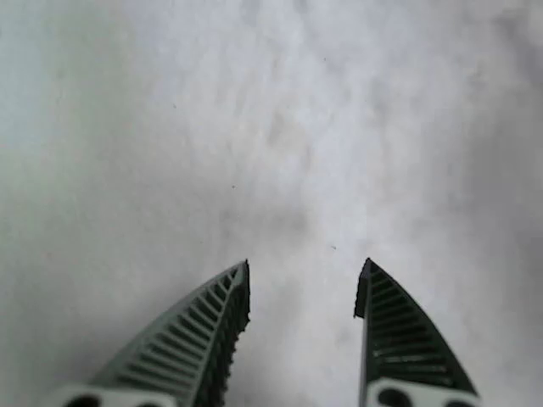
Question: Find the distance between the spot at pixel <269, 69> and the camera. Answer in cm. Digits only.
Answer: 13.6

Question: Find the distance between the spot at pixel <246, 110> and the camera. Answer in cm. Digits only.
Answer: 13.8

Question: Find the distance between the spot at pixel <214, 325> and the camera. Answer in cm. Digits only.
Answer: 9.7

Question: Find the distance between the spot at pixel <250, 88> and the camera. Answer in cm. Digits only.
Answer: 13.7

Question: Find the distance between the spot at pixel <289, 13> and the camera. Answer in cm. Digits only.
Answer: 13.3

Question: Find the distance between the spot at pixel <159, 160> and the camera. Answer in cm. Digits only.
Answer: 14.3

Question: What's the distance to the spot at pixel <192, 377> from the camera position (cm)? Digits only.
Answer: 8.3

